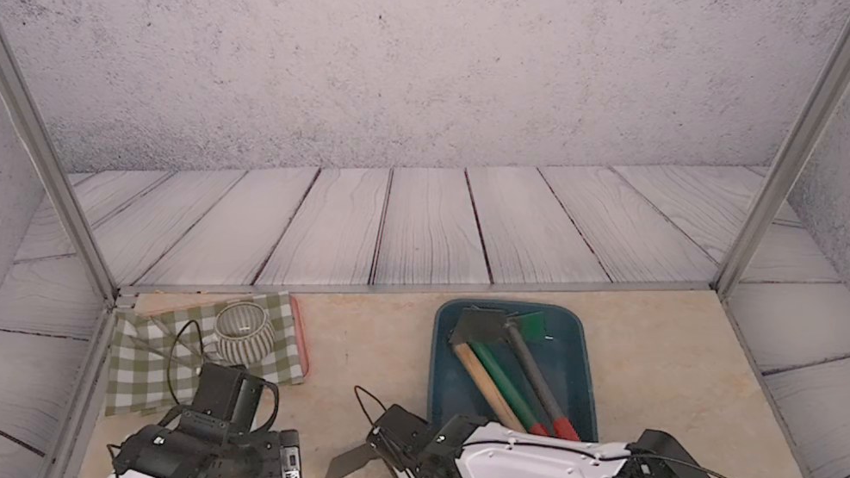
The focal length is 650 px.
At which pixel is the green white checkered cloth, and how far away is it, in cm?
(157, 351), 112.6 cm
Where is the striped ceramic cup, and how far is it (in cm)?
(245, 335), 106.2 cm
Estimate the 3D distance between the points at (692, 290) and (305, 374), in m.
0.761
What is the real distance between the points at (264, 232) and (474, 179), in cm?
38.4
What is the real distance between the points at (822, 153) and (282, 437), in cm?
92.0
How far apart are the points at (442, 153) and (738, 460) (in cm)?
67.1
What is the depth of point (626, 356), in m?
1.134
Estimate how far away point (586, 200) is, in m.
1.132
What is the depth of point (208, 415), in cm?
61.8
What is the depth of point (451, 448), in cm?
68.0
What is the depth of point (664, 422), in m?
1.042
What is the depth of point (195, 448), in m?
0.563
